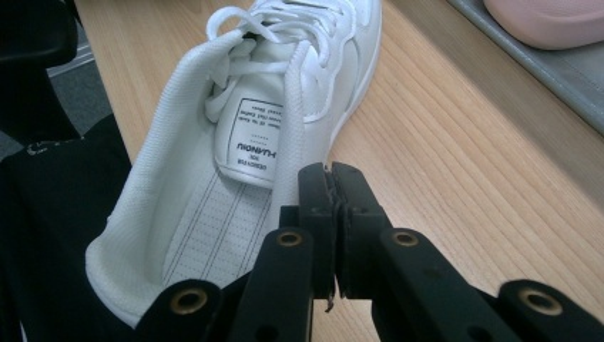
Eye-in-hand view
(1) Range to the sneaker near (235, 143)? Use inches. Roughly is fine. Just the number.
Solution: 7
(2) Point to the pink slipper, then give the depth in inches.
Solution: (549, 22), 9 inches
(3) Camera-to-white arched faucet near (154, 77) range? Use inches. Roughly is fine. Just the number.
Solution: white arched faucet not visible
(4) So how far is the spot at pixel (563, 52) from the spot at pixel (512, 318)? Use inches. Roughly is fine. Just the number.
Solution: 11
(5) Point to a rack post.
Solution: rack post not found
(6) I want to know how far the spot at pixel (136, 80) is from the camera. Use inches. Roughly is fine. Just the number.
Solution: 10
